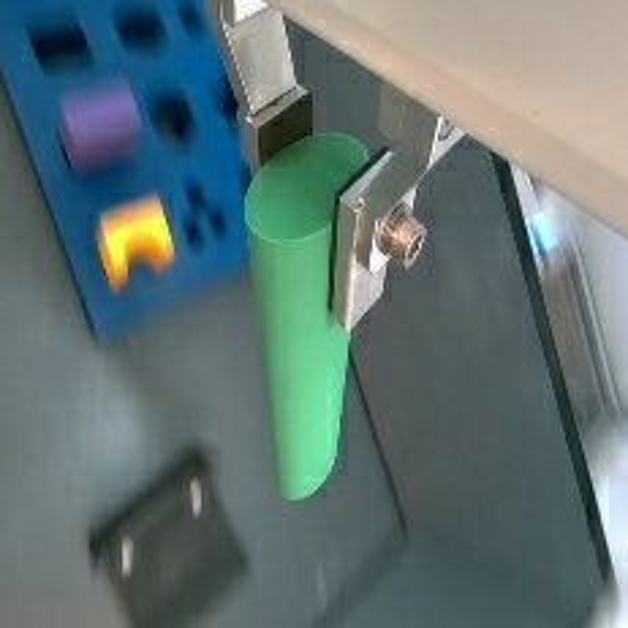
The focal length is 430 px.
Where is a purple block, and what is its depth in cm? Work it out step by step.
Pixel: (99, 126)
Endpoints: (64, 138), (136, 113)
Size in the image = √((136 − 64)² + (138 − 113)²) = 76 px
Actual size ≈ 5.5 cm
Distance = focal length × actual size ÷ size in the image = 430 × 5.5 ÷ 76 = 31.1 cm
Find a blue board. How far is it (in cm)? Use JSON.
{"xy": [188, 150], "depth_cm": 40.7}
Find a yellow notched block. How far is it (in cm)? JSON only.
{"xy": [140, 229], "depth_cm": 33.3}
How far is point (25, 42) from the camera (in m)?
0.345
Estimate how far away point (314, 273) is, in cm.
13.2
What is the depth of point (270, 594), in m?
0.478
